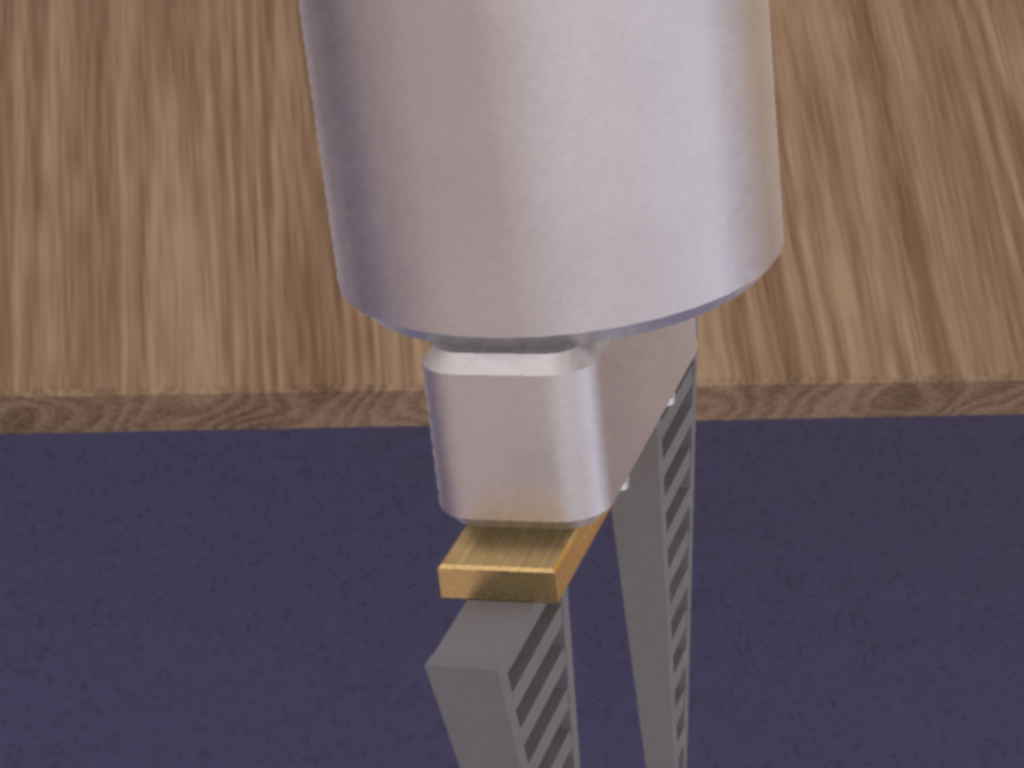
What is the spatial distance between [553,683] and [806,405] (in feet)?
1.493

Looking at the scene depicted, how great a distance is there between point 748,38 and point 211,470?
122.1 centimetres

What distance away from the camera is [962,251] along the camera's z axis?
829 mm

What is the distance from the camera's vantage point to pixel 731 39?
346mm

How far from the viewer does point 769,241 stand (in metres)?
0.365

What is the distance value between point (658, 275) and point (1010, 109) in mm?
547

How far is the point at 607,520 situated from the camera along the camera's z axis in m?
1.572

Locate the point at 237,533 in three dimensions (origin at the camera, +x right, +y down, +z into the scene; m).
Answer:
(-0.180, 0.098, 1.525)

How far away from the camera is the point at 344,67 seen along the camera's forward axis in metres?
0.347

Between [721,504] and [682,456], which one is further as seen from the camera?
[721,504]

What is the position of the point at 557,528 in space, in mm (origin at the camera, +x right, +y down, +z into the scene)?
(7, 22, 362)

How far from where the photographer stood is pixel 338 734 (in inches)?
57.87

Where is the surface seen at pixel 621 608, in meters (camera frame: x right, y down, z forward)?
(0.072, 0.149, 1.543)

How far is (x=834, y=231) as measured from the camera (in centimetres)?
82.4

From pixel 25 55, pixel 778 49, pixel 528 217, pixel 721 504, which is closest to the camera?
pixel 528 217

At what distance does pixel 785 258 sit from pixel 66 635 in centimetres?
78.5

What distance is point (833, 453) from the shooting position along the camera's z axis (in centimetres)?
162.5

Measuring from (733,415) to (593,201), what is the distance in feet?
1.557

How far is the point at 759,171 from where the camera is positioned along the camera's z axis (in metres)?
0.359

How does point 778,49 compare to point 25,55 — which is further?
point 778,49

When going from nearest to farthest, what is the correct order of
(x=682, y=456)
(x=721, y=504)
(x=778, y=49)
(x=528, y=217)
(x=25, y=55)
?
1. (x=528, y=217)
2. (x=682, y=456)
3. (x=25, y=55)
4. (x=778, y=49)
5. (x=721, y=504)

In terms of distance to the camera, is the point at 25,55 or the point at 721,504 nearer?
the point at 25,55

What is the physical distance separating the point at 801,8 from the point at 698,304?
539 mm
